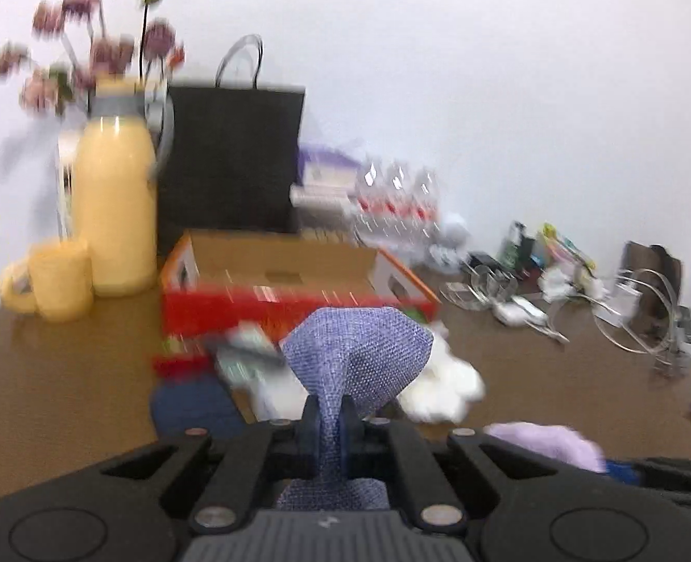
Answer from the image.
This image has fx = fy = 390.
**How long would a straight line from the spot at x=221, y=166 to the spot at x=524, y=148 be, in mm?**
About 690mm.

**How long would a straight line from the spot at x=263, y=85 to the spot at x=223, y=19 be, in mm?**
About 168mm.

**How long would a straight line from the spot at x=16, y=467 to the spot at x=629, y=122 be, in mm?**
About 1443mm.

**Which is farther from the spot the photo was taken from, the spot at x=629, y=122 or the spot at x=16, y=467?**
The spot at x=629, y=122.

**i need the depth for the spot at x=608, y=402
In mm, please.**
About 418mm.

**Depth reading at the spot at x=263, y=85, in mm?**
About 678mm.

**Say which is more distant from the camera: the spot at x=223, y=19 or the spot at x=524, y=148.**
The spot at x=524, y=148.

